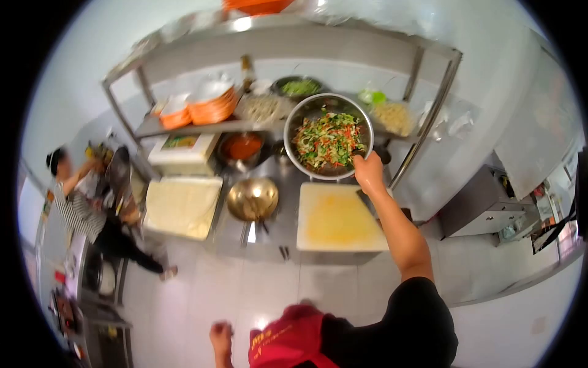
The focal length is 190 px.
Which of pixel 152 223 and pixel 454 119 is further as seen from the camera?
pixel 152 223

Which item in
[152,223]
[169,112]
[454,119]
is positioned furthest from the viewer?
[152,223]

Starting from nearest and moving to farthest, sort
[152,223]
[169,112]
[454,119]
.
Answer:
[169,112], [454,119], [152,223]

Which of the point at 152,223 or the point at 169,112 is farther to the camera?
the point at 152,223

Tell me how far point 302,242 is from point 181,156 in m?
0.751

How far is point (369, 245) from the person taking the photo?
0.845 meters

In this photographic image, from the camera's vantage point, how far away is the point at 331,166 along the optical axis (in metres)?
0.539

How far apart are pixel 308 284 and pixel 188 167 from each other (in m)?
1.230

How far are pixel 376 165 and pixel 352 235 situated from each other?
1.665 feet

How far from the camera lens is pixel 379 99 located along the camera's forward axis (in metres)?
0.708

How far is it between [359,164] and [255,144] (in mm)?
614

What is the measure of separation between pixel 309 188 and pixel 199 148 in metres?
0.604

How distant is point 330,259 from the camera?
142.8cm

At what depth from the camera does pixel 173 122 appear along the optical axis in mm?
629

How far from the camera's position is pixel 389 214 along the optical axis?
399 millimetres

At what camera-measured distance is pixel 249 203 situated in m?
0.875

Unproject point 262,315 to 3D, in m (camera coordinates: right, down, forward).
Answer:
(-0.348, 1.007, 1.298)

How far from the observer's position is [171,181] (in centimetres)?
87.7

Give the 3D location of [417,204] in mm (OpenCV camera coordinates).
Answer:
(956, 85, 1388)

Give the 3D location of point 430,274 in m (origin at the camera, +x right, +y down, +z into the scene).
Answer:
(0.266, 0.170, 0.306)

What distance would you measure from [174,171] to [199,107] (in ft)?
1.775

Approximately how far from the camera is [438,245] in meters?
1.777
